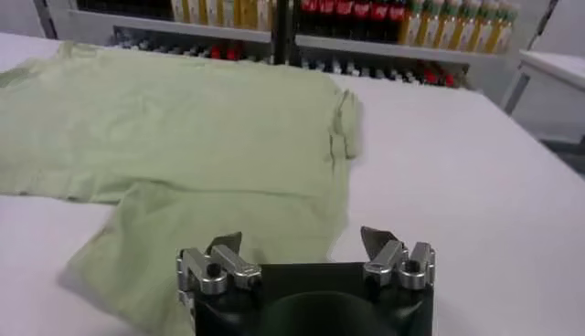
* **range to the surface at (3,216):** 0.29 m
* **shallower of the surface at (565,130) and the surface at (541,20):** the surface at (541,20)
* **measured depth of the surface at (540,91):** 2.01 m
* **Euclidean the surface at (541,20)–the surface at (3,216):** 1.60 m
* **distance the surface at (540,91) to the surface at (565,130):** 0.36 m
